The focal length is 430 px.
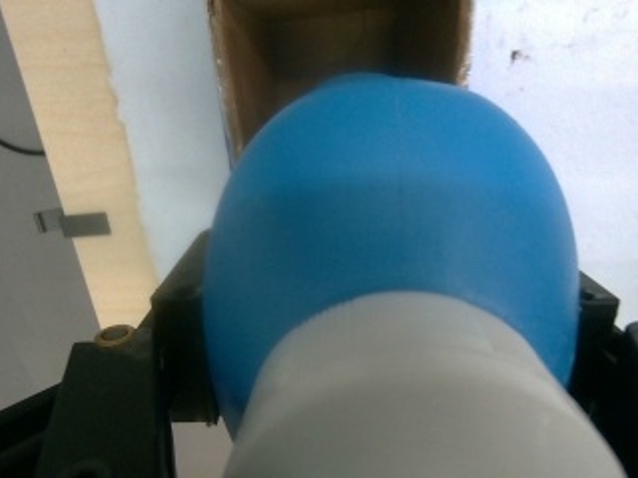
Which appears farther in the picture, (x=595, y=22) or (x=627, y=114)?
(x=627, y=114)

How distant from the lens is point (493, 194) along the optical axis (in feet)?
0.270

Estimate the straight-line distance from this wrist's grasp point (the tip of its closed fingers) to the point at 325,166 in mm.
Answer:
39

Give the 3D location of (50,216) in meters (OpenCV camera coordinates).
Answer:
(-0.251, -0.022, 0.404)

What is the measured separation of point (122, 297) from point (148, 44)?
0.228m

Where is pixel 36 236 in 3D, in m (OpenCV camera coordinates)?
(-0.696, -0.008, 1.062)

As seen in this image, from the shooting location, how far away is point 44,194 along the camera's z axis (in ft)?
3.350

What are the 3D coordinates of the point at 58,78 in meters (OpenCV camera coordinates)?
(-0.208, -0.128, 0.343)

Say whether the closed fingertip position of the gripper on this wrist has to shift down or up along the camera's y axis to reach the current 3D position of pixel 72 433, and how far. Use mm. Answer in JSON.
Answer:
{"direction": "down", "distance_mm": 22}

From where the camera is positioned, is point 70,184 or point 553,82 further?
point 70,184

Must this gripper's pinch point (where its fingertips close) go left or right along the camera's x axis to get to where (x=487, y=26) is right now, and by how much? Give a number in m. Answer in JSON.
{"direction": "right", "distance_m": 0.112}

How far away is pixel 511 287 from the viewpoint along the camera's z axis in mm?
80

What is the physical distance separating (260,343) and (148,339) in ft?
0.077

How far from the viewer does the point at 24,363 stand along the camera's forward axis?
120.7 cm

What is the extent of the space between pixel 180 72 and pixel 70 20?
3.61 inches

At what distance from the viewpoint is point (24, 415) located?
0.081 meters

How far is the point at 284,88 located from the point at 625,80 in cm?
25.4

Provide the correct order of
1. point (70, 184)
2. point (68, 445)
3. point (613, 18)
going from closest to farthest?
1. point (68, 445)
2. point (613, 18)
3. point (70, 184)

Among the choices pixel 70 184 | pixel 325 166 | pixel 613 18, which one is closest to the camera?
pixel 325 166

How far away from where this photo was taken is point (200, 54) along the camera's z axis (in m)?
0.326

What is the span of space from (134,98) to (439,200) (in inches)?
12.85

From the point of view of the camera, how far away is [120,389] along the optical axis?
0.073m

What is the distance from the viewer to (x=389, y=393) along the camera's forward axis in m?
0.055

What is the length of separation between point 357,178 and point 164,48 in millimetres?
305

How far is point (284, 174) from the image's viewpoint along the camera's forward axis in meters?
0.085

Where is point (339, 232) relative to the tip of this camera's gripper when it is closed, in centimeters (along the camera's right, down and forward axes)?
(-0.6, -0.9, -3.4)

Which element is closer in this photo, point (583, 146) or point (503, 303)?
point (503, 303)
